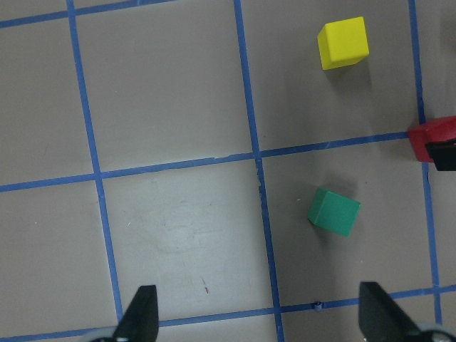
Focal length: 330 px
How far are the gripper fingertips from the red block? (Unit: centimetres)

38.8cm

